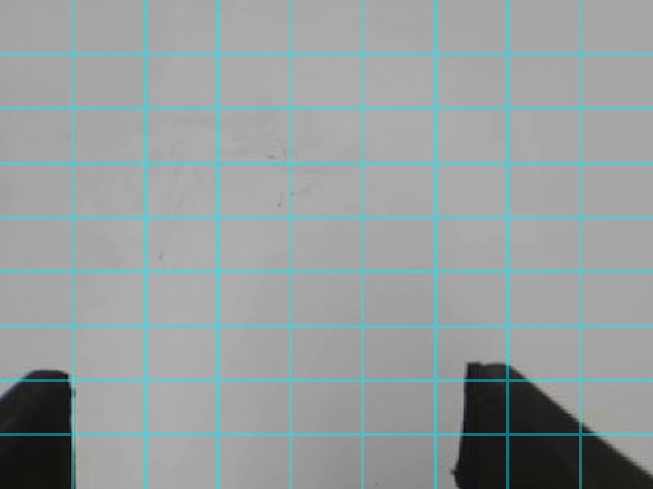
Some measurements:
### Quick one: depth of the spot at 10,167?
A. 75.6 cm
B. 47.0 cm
B

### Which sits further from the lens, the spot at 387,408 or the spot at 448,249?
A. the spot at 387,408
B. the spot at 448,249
B

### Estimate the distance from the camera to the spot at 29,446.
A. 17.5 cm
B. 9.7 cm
B

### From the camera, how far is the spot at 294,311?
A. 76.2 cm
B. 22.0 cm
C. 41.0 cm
C

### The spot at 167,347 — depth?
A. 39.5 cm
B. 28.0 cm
A

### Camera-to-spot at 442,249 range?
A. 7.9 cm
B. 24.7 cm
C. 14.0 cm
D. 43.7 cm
D

